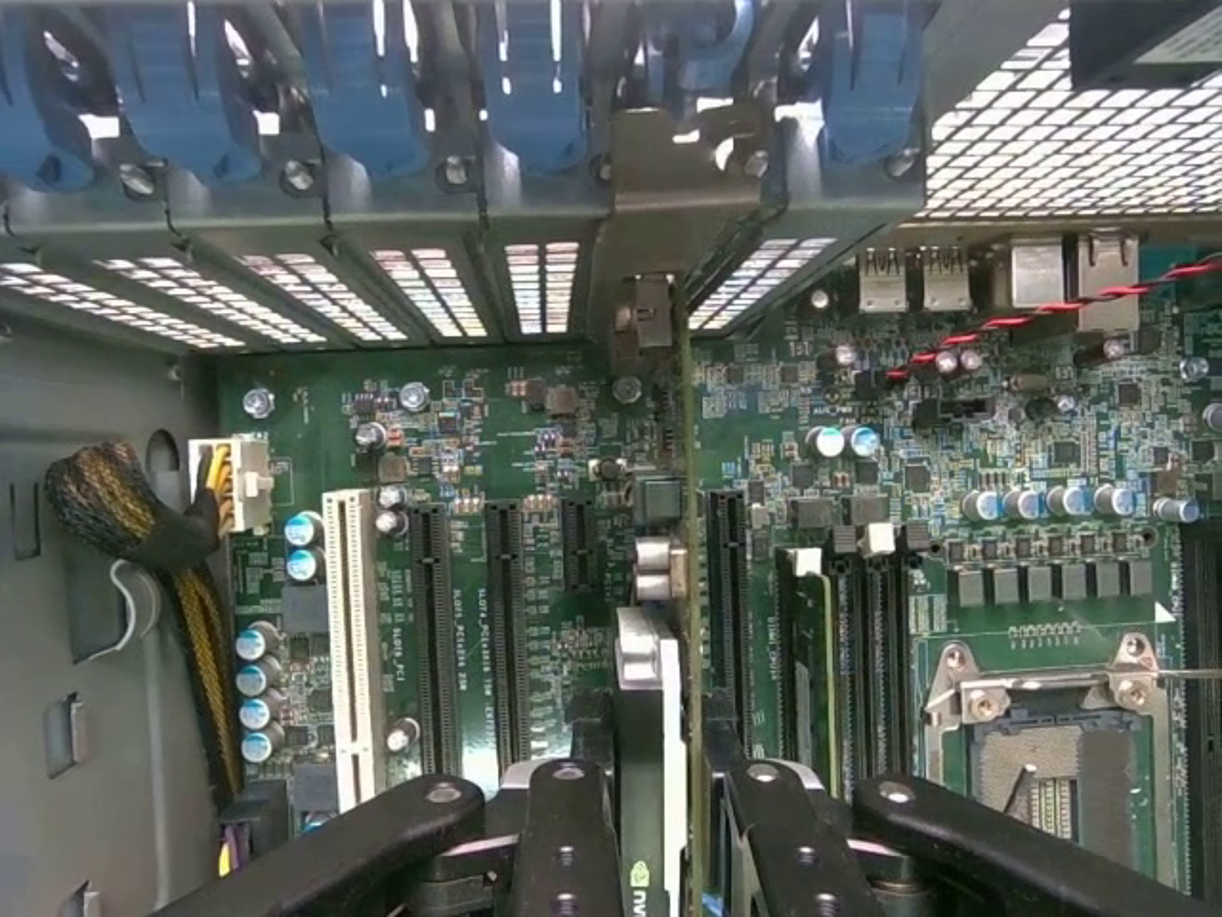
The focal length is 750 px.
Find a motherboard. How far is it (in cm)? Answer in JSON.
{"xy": [940, 587], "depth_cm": 22.0}
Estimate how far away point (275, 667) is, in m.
0.204
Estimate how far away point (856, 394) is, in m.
0.217
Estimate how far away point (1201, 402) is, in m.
0.225
